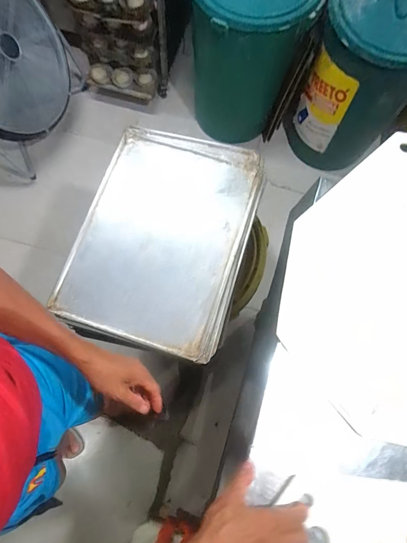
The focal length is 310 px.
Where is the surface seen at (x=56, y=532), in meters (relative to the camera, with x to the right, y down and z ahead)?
(-0.561, 0.998, 1.002)

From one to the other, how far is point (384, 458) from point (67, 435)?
1.039 metres

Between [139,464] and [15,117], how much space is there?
5.413 feet

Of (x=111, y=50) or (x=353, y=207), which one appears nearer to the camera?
(x=353, y=207)

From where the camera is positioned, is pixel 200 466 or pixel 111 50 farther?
pixel 111 50

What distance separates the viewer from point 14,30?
131.8cm

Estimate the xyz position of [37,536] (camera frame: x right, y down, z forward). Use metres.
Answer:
(-0.632, 1.004, 0.987)

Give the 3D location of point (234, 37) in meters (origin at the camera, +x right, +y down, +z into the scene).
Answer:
(0.094, -0.762, 1.227)

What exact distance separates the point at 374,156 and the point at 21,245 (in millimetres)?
1401

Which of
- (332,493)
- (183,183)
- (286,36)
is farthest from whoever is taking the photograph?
(286,36)

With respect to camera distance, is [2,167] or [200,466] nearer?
[200,466]

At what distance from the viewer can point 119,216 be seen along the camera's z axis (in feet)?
2.379

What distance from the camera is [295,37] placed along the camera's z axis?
4.096ft

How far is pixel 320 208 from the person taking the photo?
0.577 metres

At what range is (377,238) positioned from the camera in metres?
0.585

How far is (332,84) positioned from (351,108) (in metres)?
0.110

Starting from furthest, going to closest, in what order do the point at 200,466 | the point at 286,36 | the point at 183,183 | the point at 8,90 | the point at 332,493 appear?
the point at 8,90, the point at 286,36, the point at 200,466, the point at 183,183, the point at 332,493

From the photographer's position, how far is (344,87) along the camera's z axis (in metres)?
1.255

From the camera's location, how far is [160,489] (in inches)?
42.00

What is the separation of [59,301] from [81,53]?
1443mm

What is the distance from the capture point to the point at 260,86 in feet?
4.727

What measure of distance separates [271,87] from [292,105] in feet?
0.425

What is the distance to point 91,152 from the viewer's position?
1.572 metres
